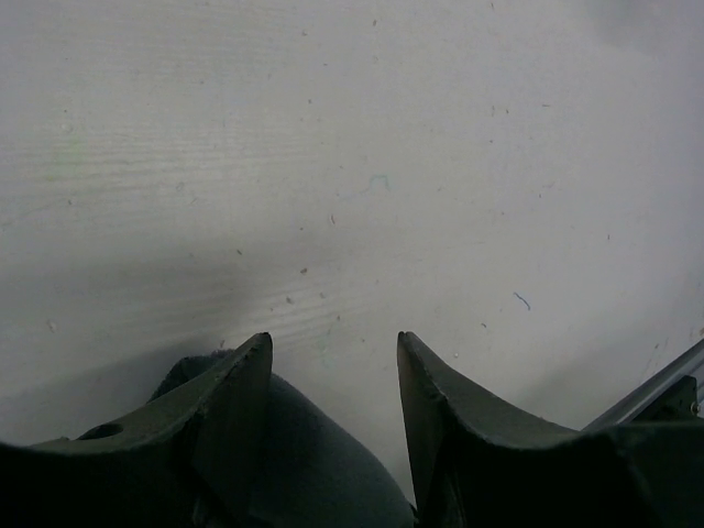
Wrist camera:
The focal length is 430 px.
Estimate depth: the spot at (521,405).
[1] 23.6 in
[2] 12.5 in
2
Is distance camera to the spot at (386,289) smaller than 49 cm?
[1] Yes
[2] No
1
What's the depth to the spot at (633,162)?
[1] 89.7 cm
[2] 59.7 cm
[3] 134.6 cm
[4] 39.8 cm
4
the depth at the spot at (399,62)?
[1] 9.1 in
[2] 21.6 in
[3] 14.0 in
1
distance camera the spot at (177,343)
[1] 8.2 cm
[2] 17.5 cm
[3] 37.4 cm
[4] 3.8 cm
2
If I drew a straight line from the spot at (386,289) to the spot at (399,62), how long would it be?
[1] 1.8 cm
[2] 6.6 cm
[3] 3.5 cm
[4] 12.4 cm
4
